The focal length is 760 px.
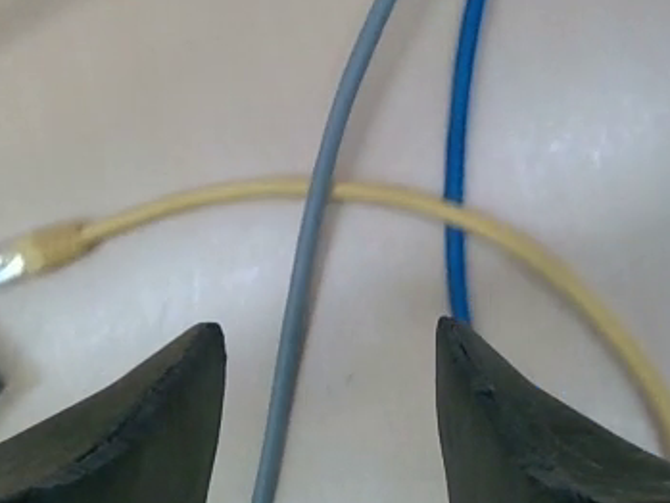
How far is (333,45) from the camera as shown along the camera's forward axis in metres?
0.25

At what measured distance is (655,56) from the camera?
228mm

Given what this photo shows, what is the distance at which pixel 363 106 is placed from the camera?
24.6 cm

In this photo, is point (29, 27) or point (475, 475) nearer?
point (475, 475)

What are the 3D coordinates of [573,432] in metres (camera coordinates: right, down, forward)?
(0.028, 0.021, 0.089)

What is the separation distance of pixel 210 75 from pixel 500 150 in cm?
9.9

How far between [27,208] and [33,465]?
0.21 metres

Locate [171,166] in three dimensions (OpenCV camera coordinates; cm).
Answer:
(-5.5, -2.9, 25.8)

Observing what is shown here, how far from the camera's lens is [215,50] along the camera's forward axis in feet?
0.83

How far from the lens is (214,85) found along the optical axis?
0.836 ft

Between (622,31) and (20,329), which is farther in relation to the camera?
(20,329)

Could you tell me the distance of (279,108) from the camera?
0.25 m

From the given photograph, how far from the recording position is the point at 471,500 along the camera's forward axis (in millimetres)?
104

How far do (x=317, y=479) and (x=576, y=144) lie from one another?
0.444 ft

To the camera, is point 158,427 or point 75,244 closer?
point 158,427

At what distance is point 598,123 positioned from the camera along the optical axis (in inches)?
9.12

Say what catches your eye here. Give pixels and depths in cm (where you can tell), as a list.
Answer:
- blue cable (471,27)
- yellow cable (505,246)
- grey cable (315,217)
- yellow plug (27,254): 26.7 cm

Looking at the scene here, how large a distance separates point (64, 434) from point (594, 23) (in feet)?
0.67
